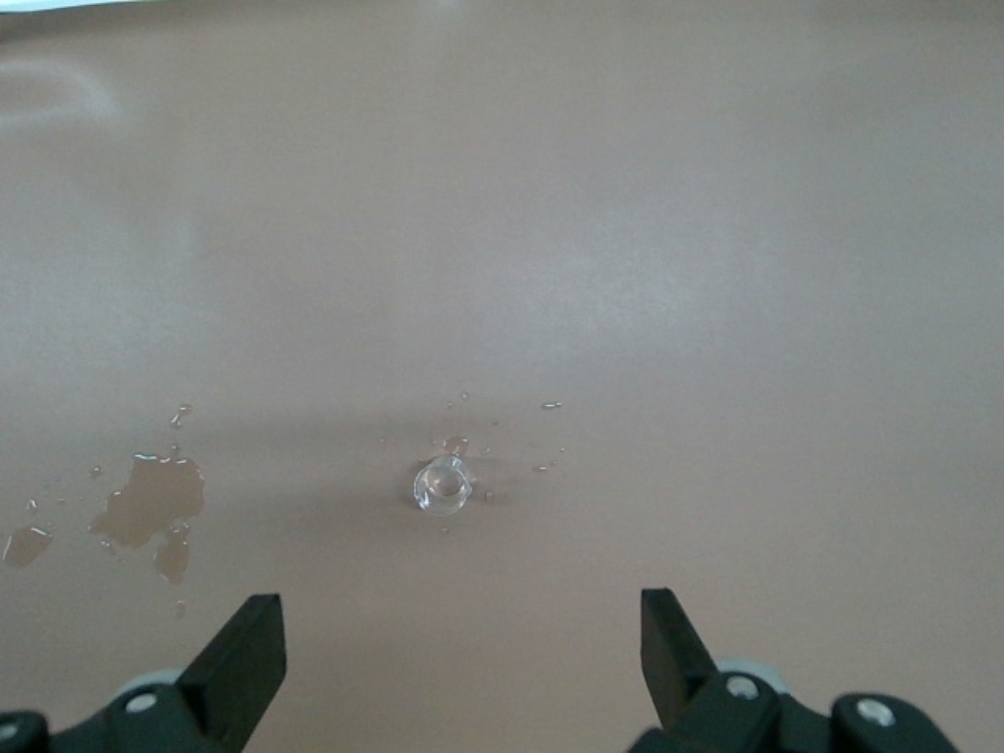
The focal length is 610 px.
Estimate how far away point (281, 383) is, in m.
0.629
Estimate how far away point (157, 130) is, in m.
0.612
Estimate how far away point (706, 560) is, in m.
0.636
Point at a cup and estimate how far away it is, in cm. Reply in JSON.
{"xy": [446, 488], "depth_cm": 63.4}
